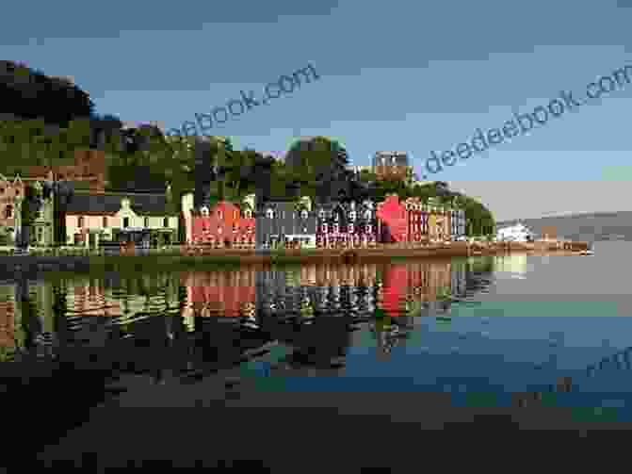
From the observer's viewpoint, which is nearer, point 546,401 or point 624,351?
point 546,401

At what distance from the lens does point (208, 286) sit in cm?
5133

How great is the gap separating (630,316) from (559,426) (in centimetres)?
2334

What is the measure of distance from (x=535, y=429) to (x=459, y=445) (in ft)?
8.33

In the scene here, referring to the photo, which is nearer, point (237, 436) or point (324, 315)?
point (237, 436)

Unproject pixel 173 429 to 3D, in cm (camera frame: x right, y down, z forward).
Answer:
(-387, 523, 1403)

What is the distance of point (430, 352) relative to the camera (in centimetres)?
2222

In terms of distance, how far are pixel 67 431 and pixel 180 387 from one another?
4.09 metres

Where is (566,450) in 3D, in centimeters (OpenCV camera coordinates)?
(616, 526, 1269)

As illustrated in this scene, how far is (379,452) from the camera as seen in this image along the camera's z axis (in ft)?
41.5

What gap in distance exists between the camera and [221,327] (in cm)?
2824

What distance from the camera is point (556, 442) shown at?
13.2m

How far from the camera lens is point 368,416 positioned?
15038 millimetres

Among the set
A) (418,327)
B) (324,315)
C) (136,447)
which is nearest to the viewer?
(136,447)

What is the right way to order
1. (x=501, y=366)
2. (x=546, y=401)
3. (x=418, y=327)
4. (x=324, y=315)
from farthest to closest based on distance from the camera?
1. (x=324, y=315)
2. (x=418, y=327)
3. (x=501, y=366)
4. (x=546, y=401)

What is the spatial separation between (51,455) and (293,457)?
5810 mm

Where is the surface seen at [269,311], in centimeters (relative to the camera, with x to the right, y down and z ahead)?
(-310, 502, 3471)

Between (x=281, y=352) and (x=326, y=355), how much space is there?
202 cm

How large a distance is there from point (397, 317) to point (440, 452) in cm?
1950

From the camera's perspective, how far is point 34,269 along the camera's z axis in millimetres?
67154

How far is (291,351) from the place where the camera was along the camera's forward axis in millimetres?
22622

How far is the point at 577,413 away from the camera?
49.8 feet

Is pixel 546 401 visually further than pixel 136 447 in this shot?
Yes
